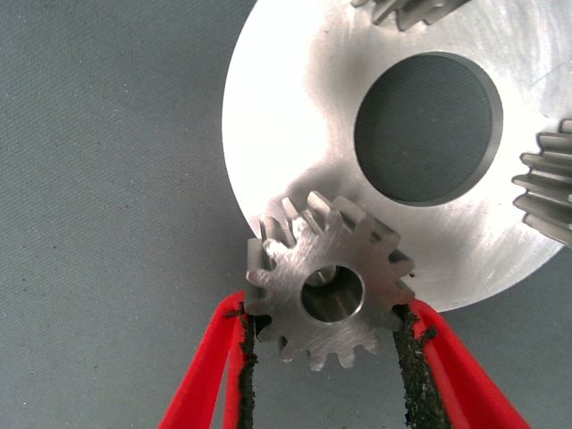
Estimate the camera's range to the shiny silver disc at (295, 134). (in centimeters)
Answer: About 11.0 centimeters
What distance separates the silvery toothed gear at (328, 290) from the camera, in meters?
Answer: About 0.090 meters
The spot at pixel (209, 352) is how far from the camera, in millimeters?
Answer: About 72 millimeters
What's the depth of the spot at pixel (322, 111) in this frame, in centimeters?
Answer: About 10.9 centimeters
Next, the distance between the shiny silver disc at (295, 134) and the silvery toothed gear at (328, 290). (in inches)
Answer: About 2.0 inches
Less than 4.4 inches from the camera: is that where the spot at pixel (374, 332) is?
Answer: Yes
